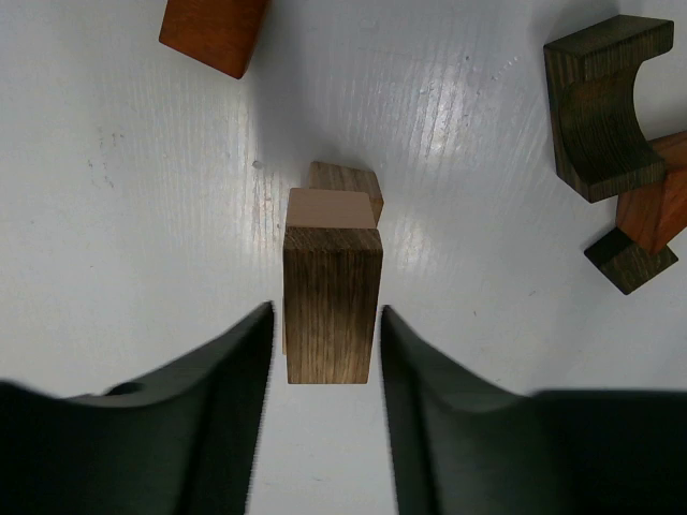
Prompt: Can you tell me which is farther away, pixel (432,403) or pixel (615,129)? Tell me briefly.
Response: Looks like pixel (615,129).

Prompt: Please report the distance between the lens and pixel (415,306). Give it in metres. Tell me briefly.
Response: 0.234 metres or so.

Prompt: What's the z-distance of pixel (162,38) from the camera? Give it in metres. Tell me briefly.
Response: Roughly 0.142 metres.

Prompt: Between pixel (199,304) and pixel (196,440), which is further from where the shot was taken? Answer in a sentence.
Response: The farther one is pixel (199,304).

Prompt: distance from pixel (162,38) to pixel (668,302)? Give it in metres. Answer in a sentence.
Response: I'd say 0.287 metres.

